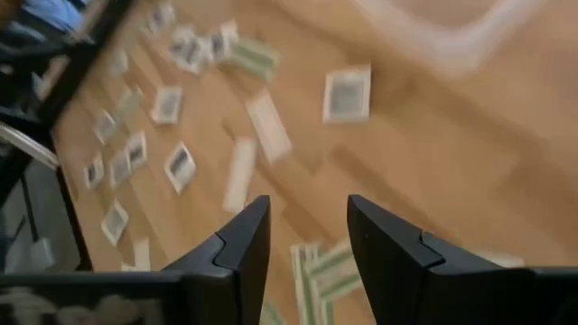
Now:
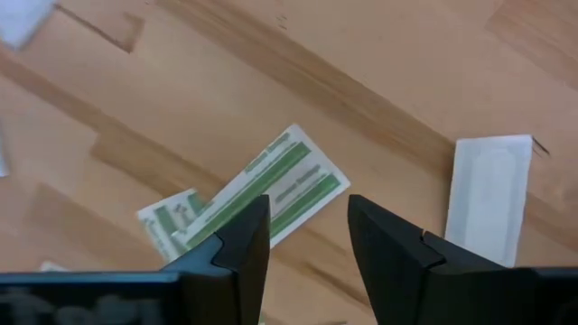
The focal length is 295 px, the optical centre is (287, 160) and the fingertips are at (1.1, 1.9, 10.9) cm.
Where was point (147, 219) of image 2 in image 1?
[294, 253]
